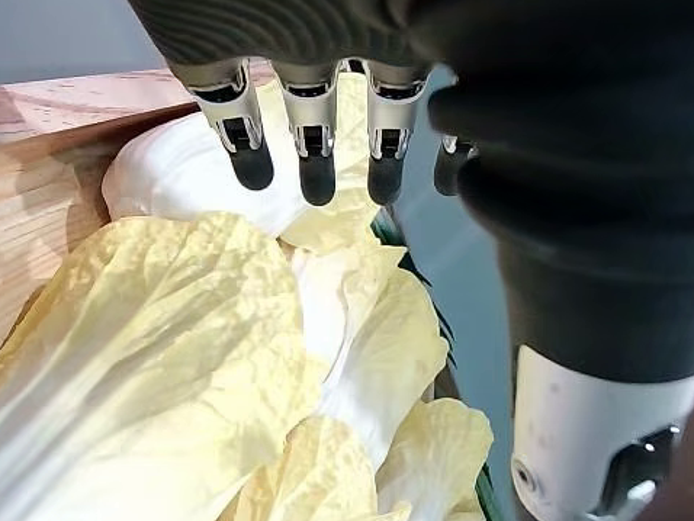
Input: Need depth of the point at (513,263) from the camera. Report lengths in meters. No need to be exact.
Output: about 0.07 meters
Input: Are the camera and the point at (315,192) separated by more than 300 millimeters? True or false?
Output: false
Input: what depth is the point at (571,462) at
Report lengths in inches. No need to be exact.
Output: about 3 inches
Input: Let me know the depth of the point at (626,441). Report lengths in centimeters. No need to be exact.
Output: about 7 centimeters
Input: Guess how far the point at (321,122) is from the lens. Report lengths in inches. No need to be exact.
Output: about 6 inches
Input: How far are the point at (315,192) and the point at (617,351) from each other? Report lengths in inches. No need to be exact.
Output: about 5 inches
